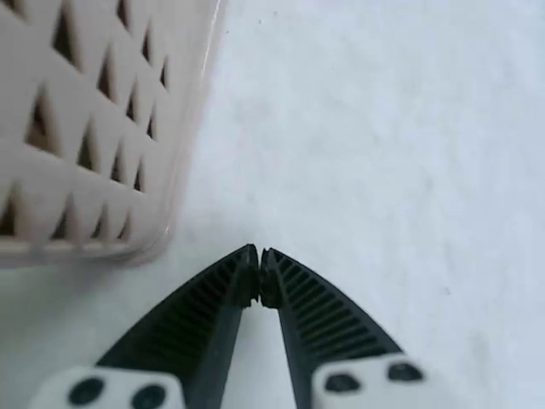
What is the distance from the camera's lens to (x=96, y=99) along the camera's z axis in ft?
0.24

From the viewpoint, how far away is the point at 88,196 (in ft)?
0.26

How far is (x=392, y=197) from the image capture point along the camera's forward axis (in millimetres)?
139

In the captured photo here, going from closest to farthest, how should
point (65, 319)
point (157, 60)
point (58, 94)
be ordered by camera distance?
point (58, 94)
point (157, 60)
point (65, 319)

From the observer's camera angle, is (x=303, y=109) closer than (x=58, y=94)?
No

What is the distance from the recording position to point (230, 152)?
13.8 cm

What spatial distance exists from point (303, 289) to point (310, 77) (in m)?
0.08

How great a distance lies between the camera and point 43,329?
0.432 ft

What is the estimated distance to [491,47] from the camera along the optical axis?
14.5cm

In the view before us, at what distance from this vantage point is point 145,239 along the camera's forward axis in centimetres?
11.7

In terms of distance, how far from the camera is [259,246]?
13.6 cm

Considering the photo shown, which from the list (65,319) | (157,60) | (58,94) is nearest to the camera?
(58,94)

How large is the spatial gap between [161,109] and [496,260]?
123 mm

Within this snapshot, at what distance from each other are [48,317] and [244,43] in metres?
0.12

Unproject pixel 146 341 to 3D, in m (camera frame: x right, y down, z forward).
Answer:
(-0.030, 0.030, 0.084)

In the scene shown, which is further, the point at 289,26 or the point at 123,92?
the point at 289,26

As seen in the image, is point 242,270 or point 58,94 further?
point 242,270

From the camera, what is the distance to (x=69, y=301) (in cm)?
13.3

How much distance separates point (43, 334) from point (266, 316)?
0.252 ft

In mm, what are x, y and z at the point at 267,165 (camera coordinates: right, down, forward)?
(-6, -14, 139)

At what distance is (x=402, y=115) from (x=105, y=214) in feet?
0.35

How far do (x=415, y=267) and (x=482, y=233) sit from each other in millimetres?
27

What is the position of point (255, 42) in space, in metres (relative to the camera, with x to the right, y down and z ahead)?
(-0.010, -0.060, 0.142)
